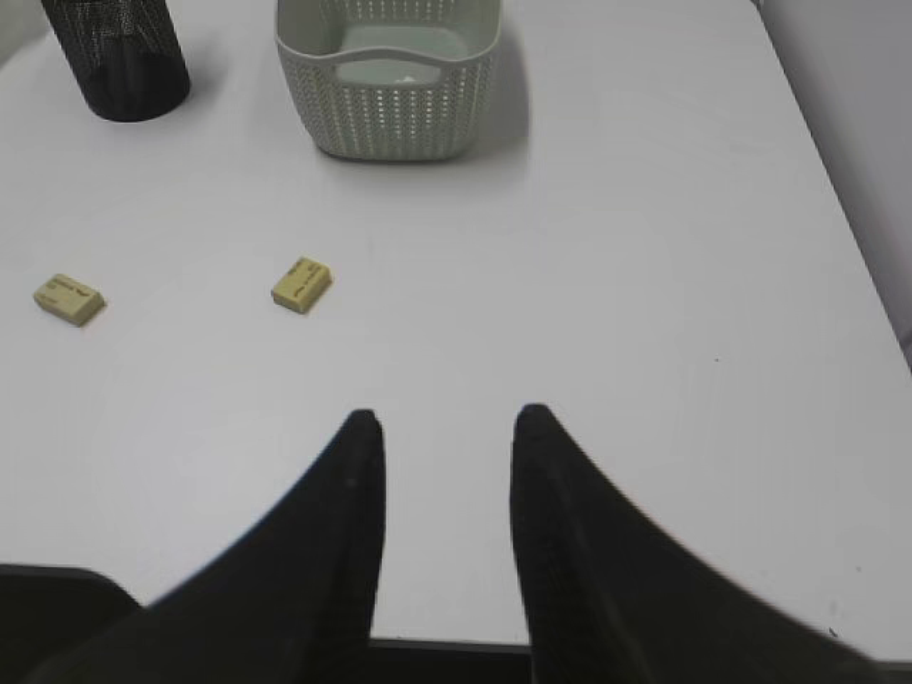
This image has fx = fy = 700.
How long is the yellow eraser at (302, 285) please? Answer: 1.3 in end to end.
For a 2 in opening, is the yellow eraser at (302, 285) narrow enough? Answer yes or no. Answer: Yes.
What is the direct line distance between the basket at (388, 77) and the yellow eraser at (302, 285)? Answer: Around 6.2 in.
